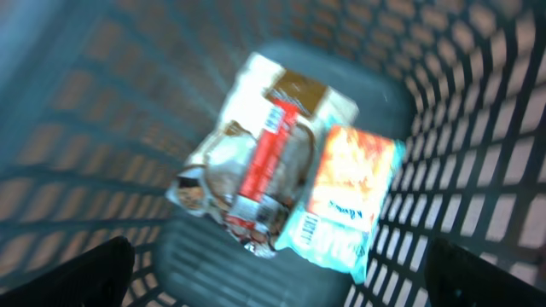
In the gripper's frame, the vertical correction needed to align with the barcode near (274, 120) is 4 cm down.
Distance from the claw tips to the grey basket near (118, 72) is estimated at 17 cm.
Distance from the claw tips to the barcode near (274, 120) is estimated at 26 cm.
